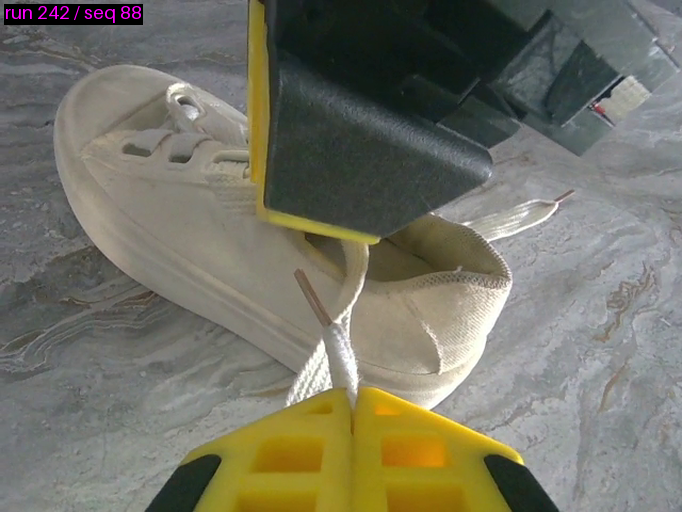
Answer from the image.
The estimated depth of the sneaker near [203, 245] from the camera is 17.2 cm.
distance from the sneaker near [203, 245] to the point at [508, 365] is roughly 16.2 cm
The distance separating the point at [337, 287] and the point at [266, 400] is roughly 7.8 cm.
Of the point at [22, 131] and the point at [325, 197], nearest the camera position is the point at [325, 197].
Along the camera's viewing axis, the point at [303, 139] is 8.5 cm out.
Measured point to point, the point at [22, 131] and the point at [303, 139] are 26.0 cm apart.
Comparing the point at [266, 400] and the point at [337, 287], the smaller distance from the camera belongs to the point at [337, 287].
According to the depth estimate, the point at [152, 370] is 19.1 cm from the camera.
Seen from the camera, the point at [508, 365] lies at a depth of 21.7 cm.
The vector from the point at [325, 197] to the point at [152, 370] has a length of 13.9 cm.
